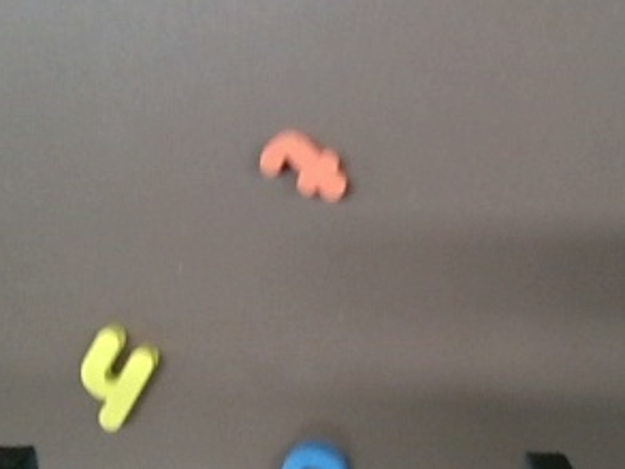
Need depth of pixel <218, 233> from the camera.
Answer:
30.4 cm
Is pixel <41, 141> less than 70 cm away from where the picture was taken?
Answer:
Yep
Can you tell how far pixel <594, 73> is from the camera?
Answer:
27.6 cm
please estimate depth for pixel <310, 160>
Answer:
28.7 cm
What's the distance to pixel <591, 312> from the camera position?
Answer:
29.1 cm
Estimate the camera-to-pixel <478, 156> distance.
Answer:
28.7 cm
